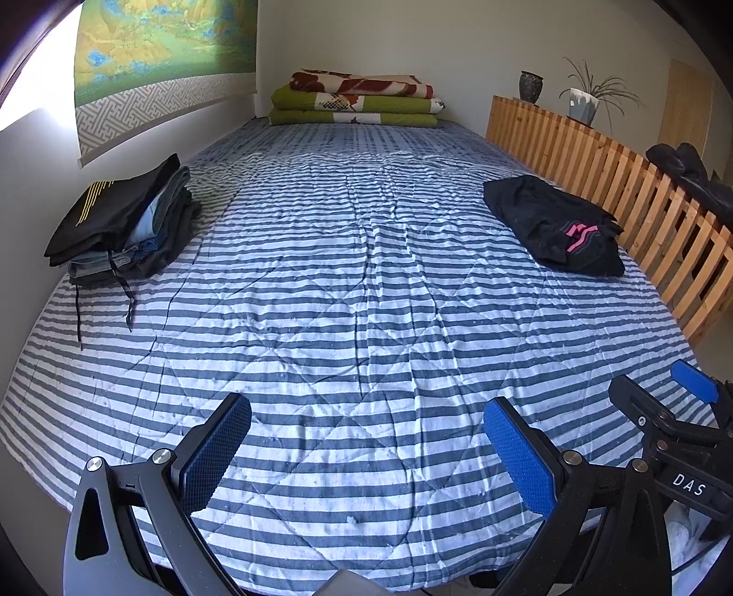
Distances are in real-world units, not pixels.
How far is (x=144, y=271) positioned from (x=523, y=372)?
594mm

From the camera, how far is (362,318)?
350 millimetres

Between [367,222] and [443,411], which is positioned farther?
[367,222]

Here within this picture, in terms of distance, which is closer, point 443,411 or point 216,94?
point 443,411

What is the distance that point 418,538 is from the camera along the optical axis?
0.598 feet

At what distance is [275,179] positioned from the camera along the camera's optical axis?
2.133 ft

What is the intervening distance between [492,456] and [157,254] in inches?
21.94

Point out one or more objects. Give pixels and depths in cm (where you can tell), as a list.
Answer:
- blue-and-white striped quilt [348,284]: 38.8 cm
- wooden slat rail [619,184]

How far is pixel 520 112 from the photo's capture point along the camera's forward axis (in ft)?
3.127

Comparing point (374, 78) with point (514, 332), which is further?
point (374, 78)

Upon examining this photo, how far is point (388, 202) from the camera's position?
1.841 ft

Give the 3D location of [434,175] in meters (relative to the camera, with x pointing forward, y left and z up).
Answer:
(0.705, -0.184, 0.379)

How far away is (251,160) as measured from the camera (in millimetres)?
780

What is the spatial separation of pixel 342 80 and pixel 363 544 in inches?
63.75

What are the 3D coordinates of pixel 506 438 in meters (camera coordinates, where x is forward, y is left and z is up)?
(0.087, -0.050, -0.045)

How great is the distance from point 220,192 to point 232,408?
2.297 ft

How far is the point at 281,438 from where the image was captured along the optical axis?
0.795 ft

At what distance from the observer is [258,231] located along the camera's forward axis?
0.478 metres
